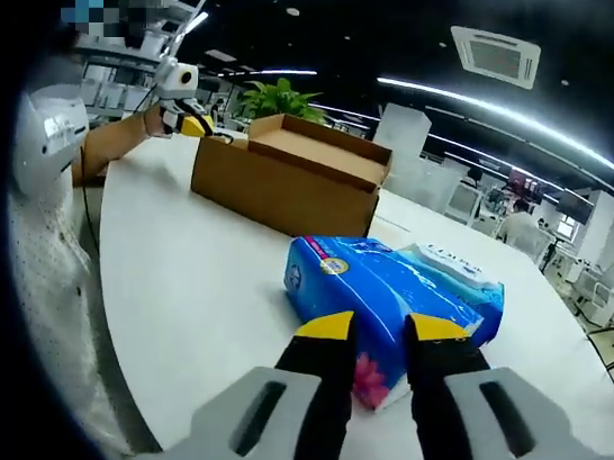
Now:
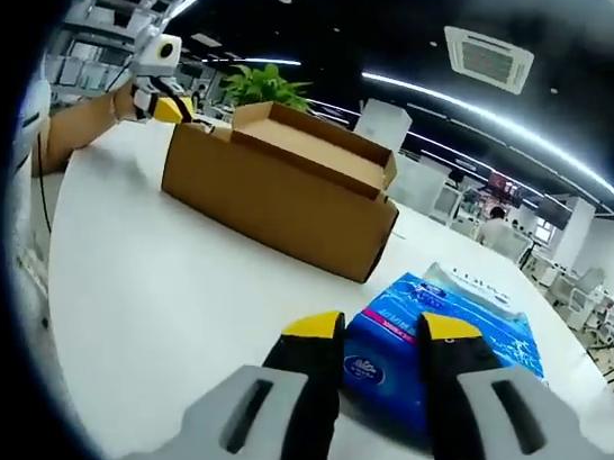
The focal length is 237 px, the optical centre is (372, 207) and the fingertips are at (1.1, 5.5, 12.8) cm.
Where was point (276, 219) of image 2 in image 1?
[284, 208]
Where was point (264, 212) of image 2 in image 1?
[275, 202]
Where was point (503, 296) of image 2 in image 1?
[474, 268]
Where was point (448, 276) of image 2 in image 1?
[420, 249]
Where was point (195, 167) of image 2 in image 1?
[219, 171]
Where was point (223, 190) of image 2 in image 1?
[242, 188]
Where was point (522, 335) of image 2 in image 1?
[487, 303]
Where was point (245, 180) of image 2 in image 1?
[259, 178]
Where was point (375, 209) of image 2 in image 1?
[365, 198]
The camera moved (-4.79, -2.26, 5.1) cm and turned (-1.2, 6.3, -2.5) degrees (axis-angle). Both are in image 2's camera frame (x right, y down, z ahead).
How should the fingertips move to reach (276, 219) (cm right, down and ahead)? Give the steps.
In image 1: (284, 208)
Lens distortion: small
Corrected for the turn = (284, 208) rotated by (1.2, -6.3, 2.5) degrees = (253, 198)
Disparity in x = 253 - 276 = -23 px
Pixels from centre = 253 - 372 = -119 px
Depth = (focal length * move right - pixels from centre * move ahead) / disparity = (237 * (-4.79) - (-119) * 5.1) / (-23) = (-1135.23 - (-606.9)) / (-23) = -528.33 / (-23) = 23.0 cm
Right of the camera: about -9.9 cm
Down from the camera: about 1.2 cm
From the fingertips = (right, down, depth) - fingertips = (-9.9, 1.2, 23.0) - (1.1, 5.5, 12.8) = (-11.0, -4.3, 10.2) cm
Between the fingers? no
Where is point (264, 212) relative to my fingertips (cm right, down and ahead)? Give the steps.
In image 1: (275, 202)
Lens distortion: small
Corrected for the turn = (275, 202) rotated by (1.2, -6.3, 2.5) degrees = (243, 192)
Disparity in x = 243 - 264 = -21 px
Pixels from centre = 243 - 372 = -129 px
Depth = (focal length * move right - pixels from centre * move ahead) / disparity = (237 * (-4.79) - (-129) * 5.1) / (-21) = (-1135.23 - (-657.9)) / (-21) = -477.33 / (-21) = 22.7 cm
Right of the camera: about -11.2 cm
Down from the camera: about 0.4 cm
From the fingertips = (right, down, depth) - fingertips = (-11.2, 0.4, 22.7) - (1.1, 5.5, 12.8) = (-12.3, -5.1, 9.9) cm
Between the fingers? no
